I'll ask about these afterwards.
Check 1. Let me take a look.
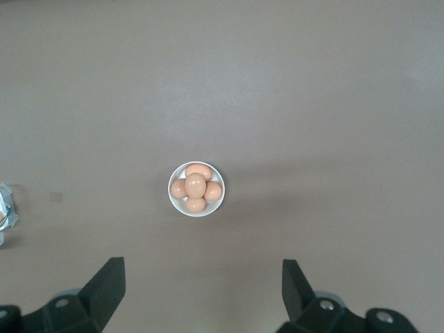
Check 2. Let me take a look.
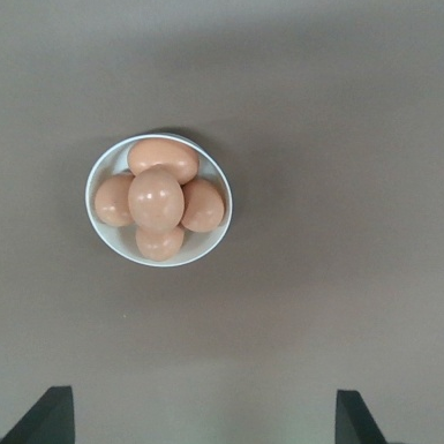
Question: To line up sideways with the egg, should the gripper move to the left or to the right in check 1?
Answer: left

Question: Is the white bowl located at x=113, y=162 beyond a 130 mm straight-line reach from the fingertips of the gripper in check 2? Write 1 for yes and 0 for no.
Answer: 1

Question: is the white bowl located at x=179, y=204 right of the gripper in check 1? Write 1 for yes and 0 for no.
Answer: 0

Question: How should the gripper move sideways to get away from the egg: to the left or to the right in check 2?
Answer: right

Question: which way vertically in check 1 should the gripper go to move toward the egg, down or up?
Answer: up

